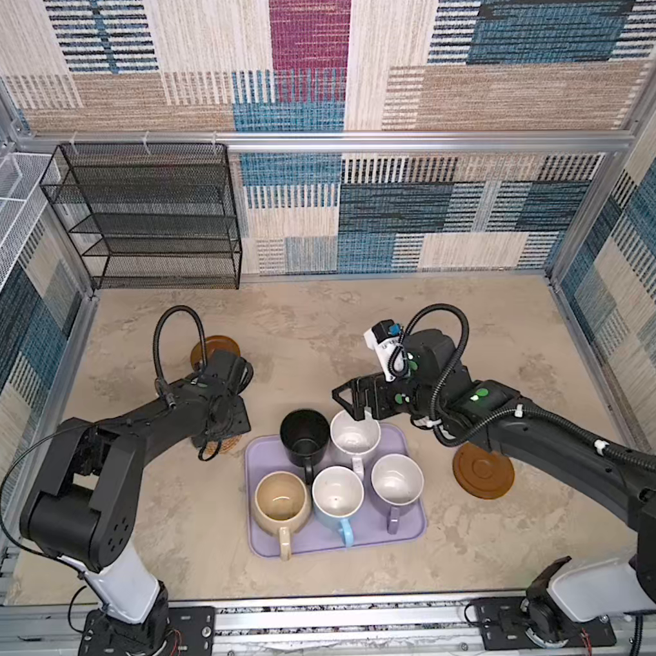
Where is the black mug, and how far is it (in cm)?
(304, 433), 89.3 cm
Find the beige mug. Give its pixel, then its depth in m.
(281, 499), 0.869 m
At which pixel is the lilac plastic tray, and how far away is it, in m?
(337, 490), 0.871 m
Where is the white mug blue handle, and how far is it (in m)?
(338, 492), 0.870 m
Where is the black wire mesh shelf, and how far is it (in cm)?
(139, 215), 112.1 cm
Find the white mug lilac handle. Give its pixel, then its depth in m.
(397, 480), 0.881 m
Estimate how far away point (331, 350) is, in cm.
108.8
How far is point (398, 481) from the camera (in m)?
0.881
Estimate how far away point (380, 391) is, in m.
0.740
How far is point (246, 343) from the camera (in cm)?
112.0
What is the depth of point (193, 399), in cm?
65.8
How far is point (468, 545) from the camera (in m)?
0.832
